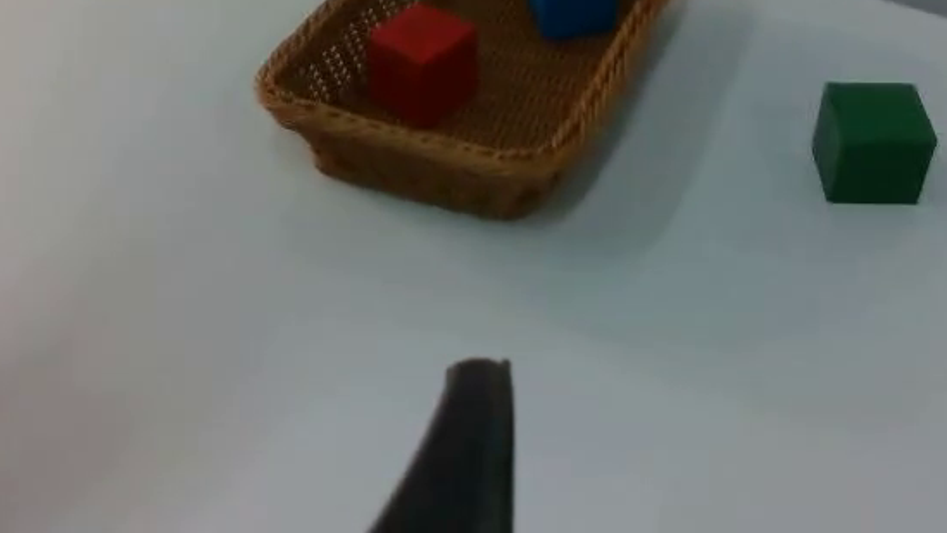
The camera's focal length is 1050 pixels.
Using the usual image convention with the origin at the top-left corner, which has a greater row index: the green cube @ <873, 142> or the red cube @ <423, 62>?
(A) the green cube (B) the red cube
A
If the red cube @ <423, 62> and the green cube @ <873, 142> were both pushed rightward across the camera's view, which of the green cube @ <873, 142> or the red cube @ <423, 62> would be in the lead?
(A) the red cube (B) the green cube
B
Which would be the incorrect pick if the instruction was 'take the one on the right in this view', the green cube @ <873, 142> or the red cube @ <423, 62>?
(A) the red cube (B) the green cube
A
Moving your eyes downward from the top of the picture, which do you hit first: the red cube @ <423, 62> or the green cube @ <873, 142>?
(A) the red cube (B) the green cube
A
